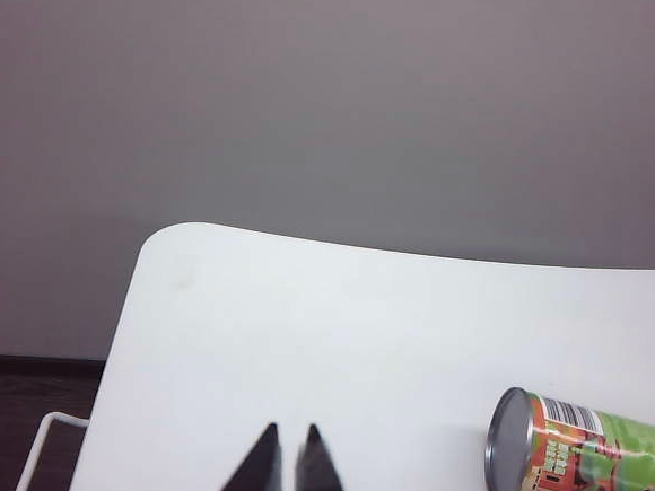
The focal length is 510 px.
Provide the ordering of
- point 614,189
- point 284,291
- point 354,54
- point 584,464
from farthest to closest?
point 614,189 → point 354,54 → point 284,291 → point 584,464

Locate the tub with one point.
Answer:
(586, 457)

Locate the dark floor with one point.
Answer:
(27, 408)

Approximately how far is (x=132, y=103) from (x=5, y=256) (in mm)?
379

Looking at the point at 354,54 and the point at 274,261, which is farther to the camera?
the point at 354,54

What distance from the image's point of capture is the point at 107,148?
75.9cm

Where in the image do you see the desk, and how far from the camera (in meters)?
[343,339], 0.393 meters

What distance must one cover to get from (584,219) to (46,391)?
120.0 cm

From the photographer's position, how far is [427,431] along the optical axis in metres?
0.340

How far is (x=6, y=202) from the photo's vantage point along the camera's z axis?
0.805m

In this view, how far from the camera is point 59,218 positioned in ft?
2.728

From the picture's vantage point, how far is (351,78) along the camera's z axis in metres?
0.715

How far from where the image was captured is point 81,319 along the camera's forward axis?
0.987 m

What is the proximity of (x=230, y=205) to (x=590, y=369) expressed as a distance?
0.588 m

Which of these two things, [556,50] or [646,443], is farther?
[556,50]

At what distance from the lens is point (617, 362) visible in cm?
42.7

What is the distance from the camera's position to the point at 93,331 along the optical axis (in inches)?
39.77

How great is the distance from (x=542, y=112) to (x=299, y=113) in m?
0.369

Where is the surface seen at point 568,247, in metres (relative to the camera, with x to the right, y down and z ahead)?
(0.459, 0.004, 0.968)

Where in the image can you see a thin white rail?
(38, 446)

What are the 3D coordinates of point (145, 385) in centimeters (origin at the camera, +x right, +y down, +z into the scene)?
(-11.6, 8.9, 33.2)
